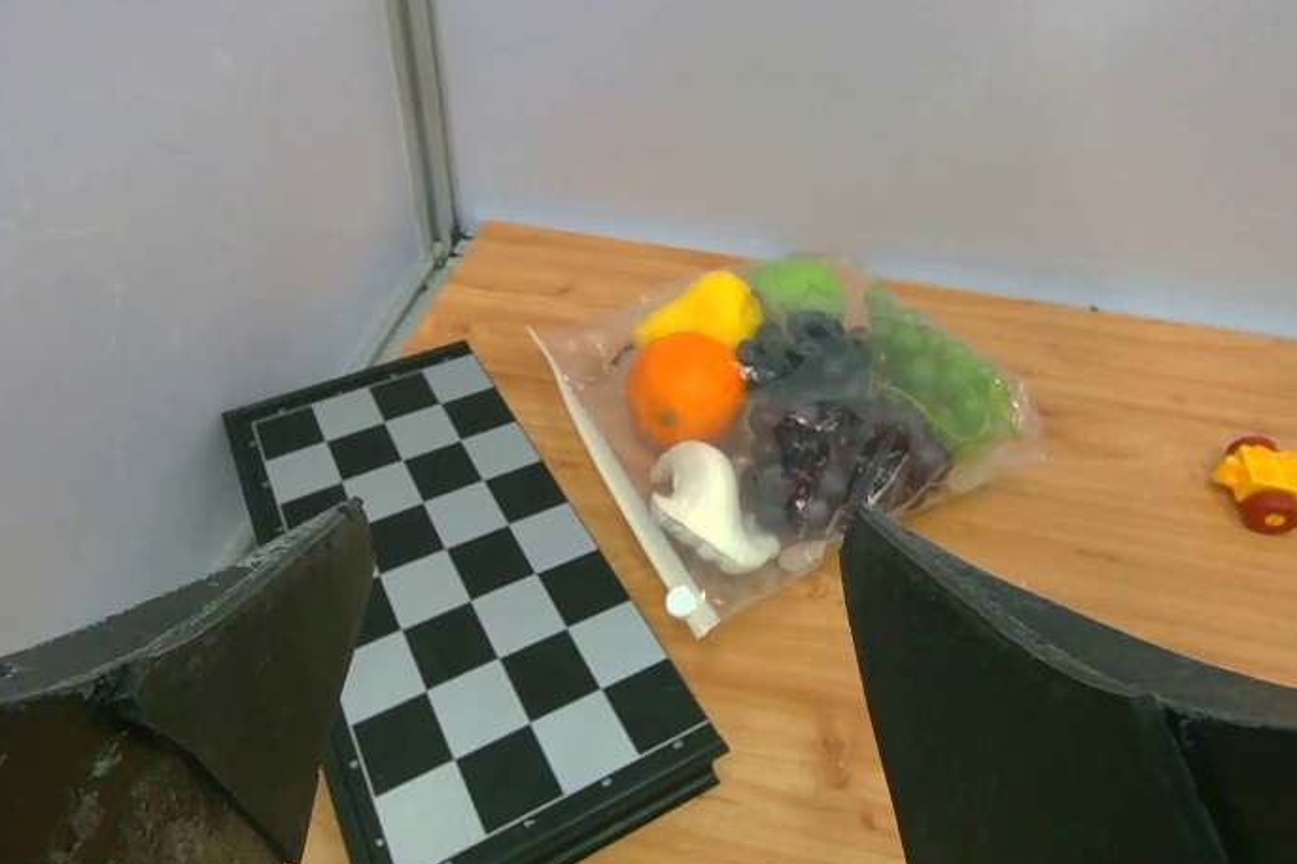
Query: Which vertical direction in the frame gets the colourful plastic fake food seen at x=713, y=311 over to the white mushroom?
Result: down
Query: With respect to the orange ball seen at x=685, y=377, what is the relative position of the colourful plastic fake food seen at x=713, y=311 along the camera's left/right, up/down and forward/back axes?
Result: 2.1 centimetres right, 4.4 centimetres up, 3.4 centimetres forward
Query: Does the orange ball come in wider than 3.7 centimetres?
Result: yes
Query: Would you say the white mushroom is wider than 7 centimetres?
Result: no
